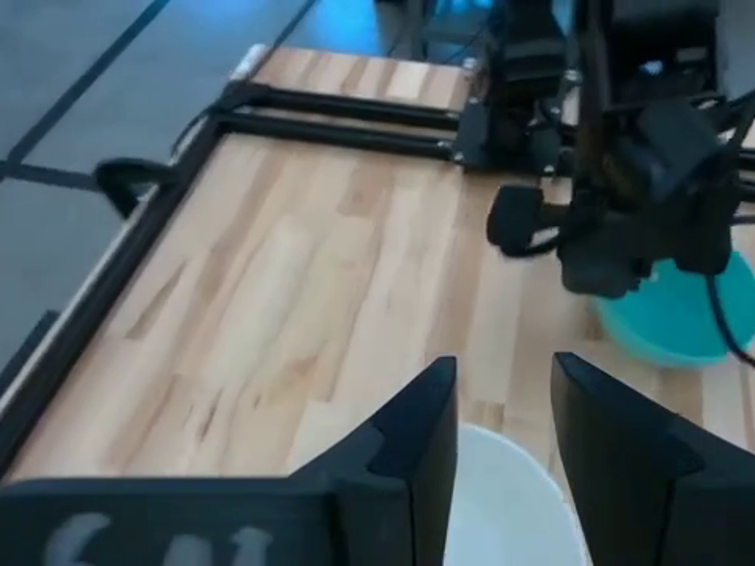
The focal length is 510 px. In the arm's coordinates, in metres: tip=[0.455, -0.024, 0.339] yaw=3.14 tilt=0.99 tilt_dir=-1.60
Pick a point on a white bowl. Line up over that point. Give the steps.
White bowl: pixel (515, 525)
Going straight down, the gripper lands: below the image
Offset right in the image ≈ 0.031 m
Offset up in the image ≈ 0.016 m
Image right, in the arm's axes = (cos(yaw), sin(yaw)) = (cos(3.14), sin(3.14)) = (-1.000, 0.002)
Image up, in the arm's axes = (-sin(yaw), cos(yaw)) = (-0.002, -1.000)
Move = offset right × image right + offset up × image up = 0.031 × (-1.000, 0.002) + 0.016 × (-0.002, -1.000) = (-0.031, -0.016) m
Goal = tip + move = (0.455, -0.024) + (-0.031, -0.016) = (0.424, -0.040) m
Distance to move = √((-0.031)² + (-0.016)²) = 0.035 m
Lined up to begin with (within 0.02 m)? 0.035 ≥ 0.02, so no
